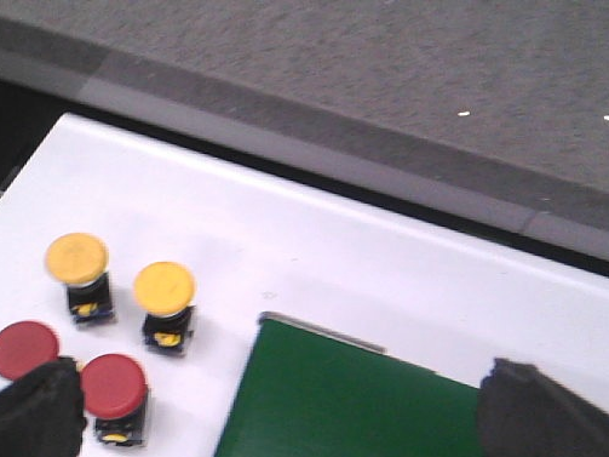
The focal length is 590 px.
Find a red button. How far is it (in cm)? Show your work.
Location: (111, 378)
Edges: (108, 354), (119, 417)
Size in the image = √((119 - 108)² + (417 - 354)²) = 64 px
Physical size ≈ 3.7 cm
Distance = focal length × physical size / size in the image = 590 × 3.7 / 64 = 34.1 cm
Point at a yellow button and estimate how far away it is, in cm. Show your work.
Location: (78, 257)
Edges: (46, 258), (107, 258)
Size in the image = 107 - 46 = 61 px
Physical size ≈ 3.6 cm
Distance = focal length × physical size / size in the image = 590 × 3.6 / 61 = 34.8 cm
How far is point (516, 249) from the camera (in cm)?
50.5
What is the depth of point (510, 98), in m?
0.46
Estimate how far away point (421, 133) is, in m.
0.43
